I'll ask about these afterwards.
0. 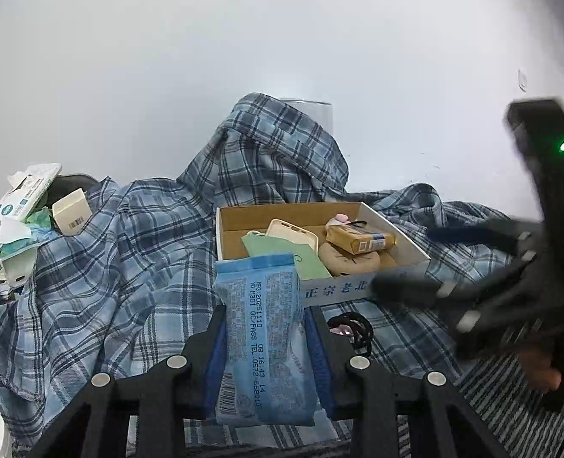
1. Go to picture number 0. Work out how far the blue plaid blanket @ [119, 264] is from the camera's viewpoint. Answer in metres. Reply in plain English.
Around 0.253 meters.
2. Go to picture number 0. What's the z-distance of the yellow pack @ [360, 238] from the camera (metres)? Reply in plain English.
That's 0.305 meters.
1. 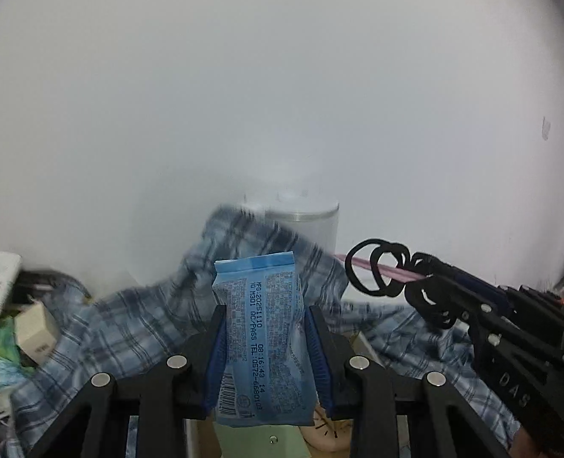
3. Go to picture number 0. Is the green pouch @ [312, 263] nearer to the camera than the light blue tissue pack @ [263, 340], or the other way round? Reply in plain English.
The light blue tissue pack, it seems.
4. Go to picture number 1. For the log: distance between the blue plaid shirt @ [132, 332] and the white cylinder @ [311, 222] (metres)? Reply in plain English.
The distance is about 0.278 meters.
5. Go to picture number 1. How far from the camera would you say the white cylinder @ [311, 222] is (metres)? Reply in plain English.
I'd say 0.311 meters.
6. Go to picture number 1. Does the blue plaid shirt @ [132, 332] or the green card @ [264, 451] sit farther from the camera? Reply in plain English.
The more distant is the blue plaid shirt.
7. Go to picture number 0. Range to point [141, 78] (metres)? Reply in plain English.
That's 0.392 meters.
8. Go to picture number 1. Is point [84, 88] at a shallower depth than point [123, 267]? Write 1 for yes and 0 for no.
1
